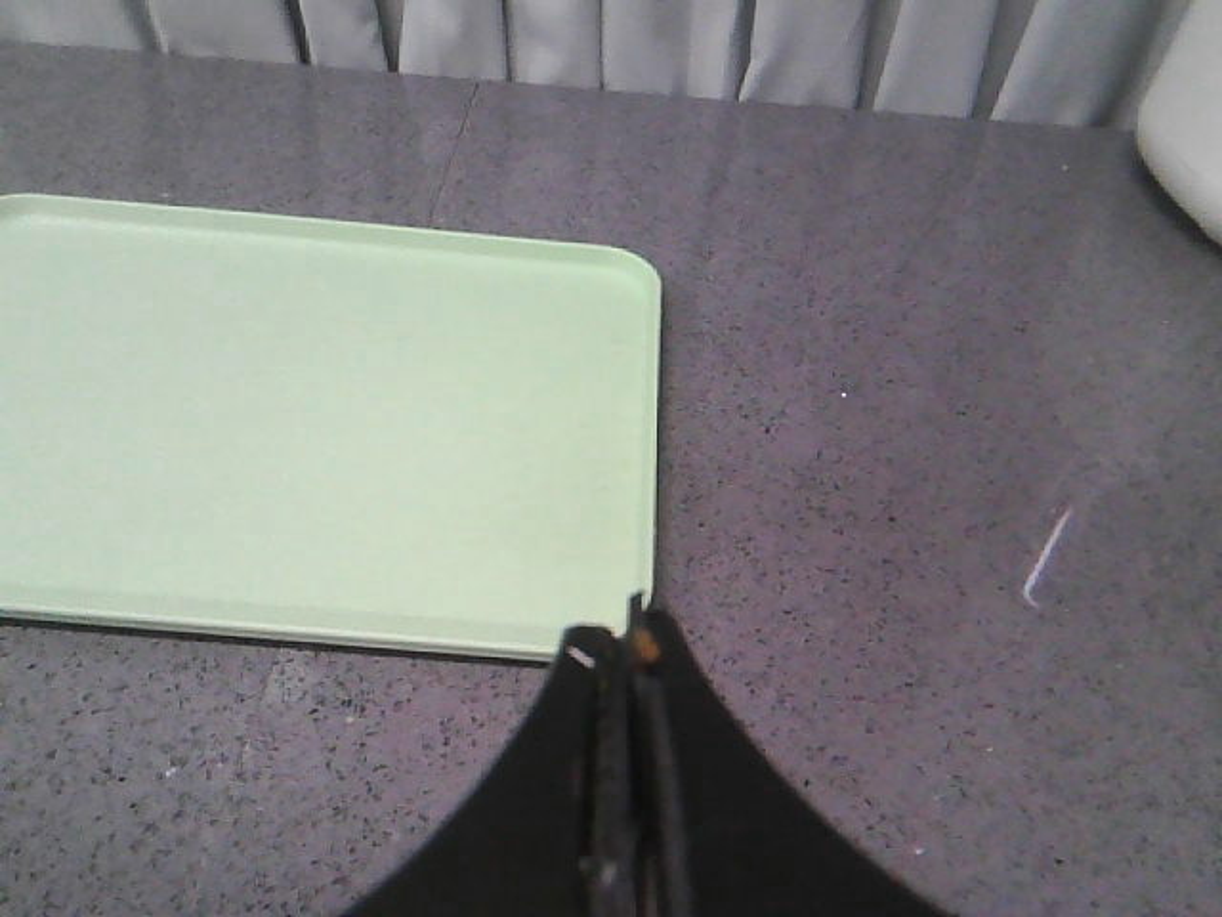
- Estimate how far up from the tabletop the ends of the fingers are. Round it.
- around 19 cm
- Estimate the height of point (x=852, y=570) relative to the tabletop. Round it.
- around 0 cm
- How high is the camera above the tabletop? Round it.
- around 29 cm
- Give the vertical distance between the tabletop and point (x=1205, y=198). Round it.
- around 3 cm
